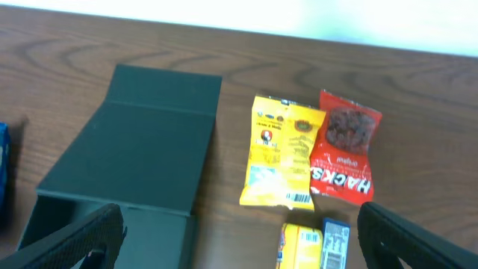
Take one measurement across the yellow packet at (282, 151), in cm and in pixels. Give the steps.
True size ≈ 16.2 cm
Opposite edges: (276, 205), (289, 101)
Apparent size = √((289 − 276)² + (205 − 101)²) = 105 px
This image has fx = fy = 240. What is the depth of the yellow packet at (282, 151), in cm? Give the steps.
Distance = focal length × true size ÷ apparent size = 240 × 16.2 ÷ 105 = 37.0 cm
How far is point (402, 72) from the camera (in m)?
0.455
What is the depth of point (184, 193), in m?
0.315
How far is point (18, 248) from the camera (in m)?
0.284
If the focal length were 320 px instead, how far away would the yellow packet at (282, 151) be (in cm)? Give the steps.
Distance = focal length × true size ÷ apparent size = 320 × 16.2 ÷ 105 = 49.4 cm
